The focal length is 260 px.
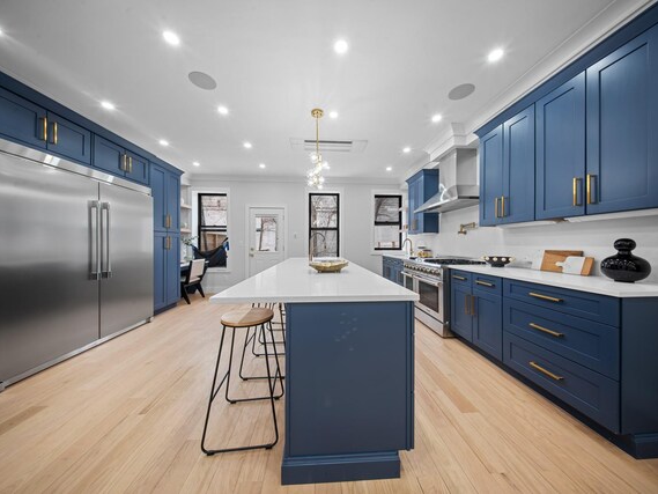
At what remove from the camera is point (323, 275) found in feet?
6.43

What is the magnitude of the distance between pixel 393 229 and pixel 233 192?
399cm

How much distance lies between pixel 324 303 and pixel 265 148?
12.1 feet

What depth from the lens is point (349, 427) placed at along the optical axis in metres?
1.26

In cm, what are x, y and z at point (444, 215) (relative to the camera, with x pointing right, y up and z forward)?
(205, 55, 459)

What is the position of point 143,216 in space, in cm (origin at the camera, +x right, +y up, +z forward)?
(-255, 42, 361)

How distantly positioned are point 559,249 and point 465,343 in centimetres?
136

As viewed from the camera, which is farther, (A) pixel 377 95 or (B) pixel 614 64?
(A) pixel 377 95

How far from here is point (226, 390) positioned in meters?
2.02

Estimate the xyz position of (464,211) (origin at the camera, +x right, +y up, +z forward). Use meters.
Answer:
(2.08, 0.55, 3.97)

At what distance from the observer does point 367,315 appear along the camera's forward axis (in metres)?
1.27

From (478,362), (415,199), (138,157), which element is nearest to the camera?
(478,362)

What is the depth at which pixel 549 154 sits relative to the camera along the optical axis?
7.28 feet

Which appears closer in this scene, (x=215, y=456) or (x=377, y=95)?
(x=215, y=456)

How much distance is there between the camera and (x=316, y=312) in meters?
1.26

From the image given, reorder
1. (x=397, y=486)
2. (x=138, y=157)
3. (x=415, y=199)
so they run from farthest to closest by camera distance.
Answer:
1. (x=415, y=199)
2. (x=138, y=157)
3. (x=397, y=486)

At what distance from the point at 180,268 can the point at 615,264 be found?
5.73 m

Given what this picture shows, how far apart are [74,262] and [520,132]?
4.58 metres

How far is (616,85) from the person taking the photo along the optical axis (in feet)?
5.55

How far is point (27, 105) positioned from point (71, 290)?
1708 millimetres

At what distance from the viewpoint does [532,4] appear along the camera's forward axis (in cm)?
164

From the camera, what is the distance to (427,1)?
163 cm
